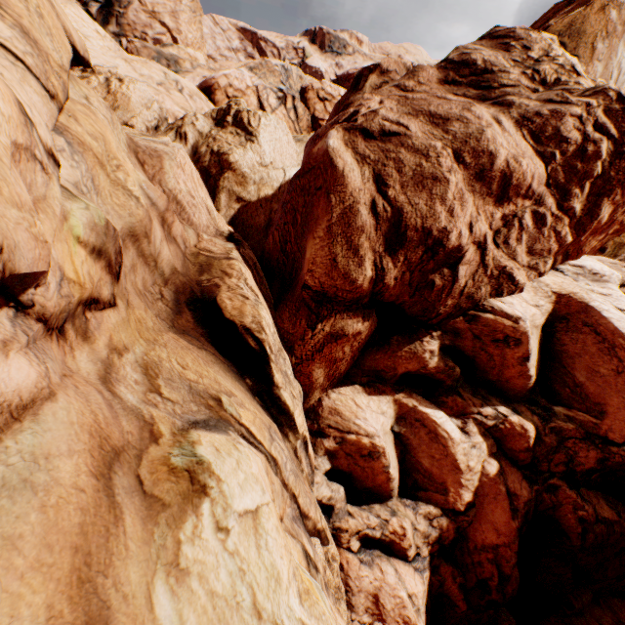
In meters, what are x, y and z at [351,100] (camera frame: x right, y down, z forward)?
(2.01, -11.04, 16.25)

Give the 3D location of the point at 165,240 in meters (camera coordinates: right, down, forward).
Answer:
(-4.58, -2.24, 9.74)

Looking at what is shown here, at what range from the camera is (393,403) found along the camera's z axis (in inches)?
469

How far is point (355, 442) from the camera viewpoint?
10.6m

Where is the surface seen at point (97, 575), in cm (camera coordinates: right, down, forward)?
(-208, 254, 301)

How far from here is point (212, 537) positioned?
4371mm

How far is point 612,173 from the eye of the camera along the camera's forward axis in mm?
12258

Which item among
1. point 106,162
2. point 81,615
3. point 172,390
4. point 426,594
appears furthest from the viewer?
point 426,594

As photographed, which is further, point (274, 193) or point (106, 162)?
point (274, 193)

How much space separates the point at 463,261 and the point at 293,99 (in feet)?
137

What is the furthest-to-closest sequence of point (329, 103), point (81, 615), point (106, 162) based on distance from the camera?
point (329, 103) → point (106, 162) → point (81, 615)

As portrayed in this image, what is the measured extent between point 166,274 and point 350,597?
11.2 m

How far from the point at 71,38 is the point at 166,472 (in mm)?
13305

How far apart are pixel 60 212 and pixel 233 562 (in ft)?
19.8

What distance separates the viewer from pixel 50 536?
2.93 m

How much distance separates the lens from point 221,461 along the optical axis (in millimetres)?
5148

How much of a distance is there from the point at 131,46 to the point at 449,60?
46012 millimetres

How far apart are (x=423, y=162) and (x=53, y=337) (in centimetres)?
1168

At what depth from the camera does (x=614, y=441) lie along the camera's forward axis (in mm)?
9898

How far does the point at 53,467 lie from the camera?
325cm

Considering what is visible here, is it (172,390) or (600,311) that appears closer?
(172,390)

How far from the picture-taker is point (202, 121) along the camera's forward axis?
2142 cm

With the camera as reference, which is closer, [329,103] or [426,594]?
[426,594]
